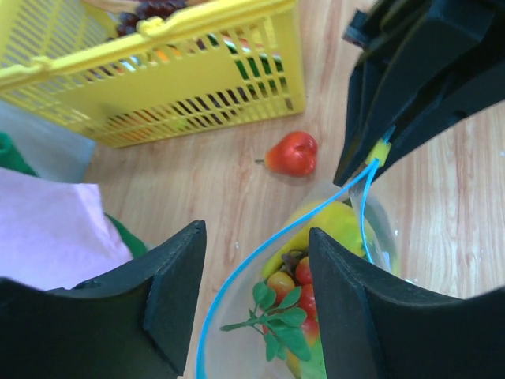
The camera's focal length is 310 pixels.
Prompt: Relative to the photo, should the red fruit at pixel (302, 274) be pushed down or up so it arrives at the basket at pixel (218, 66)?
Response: up

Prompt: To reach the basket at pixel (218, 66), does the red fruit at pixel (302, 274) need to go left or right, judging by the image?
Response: left

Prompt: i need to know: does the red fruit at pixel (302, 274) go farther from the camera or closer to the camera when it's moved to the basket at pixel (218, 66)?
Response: farther

